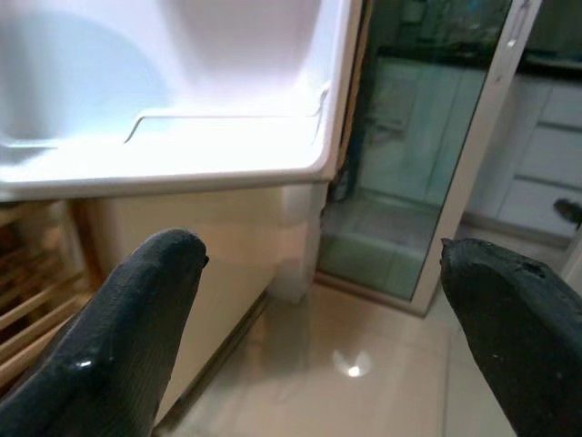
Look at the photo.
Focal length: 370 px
The spot at 332,402 has a depth from the camera of 87.5 centimeters.
The camera sees the spot at 101,33 at a depth of 32.0 centimeters.
The distance from the camera to the spot at 43,65 is 32.0 centimeters.
Of the spot at 235,76 and the spot at 416,422, the shallower in depth is the spot at 235,76.
The spot at 48,17 has a depth from the camera of 30.6 centimeters.
Looking through the camera, the spot at 144,275 is about 7.1 centimeters away.
As the crow flies, the spot at 332,402 to the spot at 101,33 is 86.0 centimeters.
